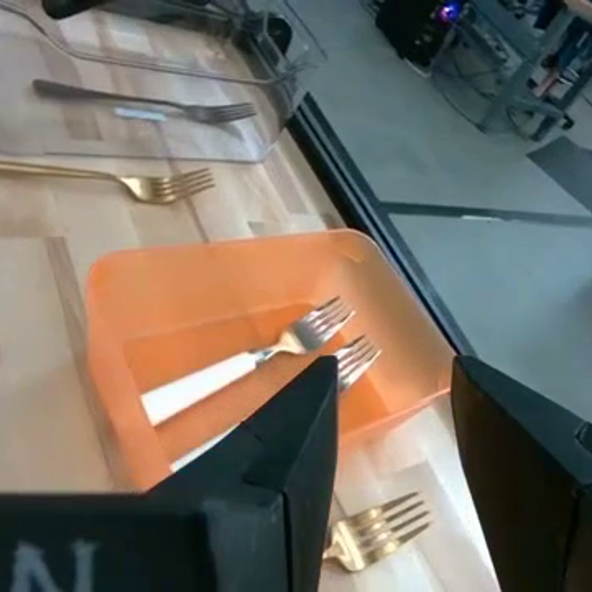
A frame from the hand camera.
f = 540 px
How far is the gold fork at (50, 168) from my fingertips? A rough figure will do.
About 0.34 m from the gold fork at (50, 168).
Within 0.044 m, is the end effector aimed at the orange rectangular bin at (245, 282)? Yes or no?
no
How far is the orange rectangular bin at (245, 282) in front of your fingers, counting only the direction they point? A rough figure will do.
The orange rectangular bin at (245, 282): 0.22 m.
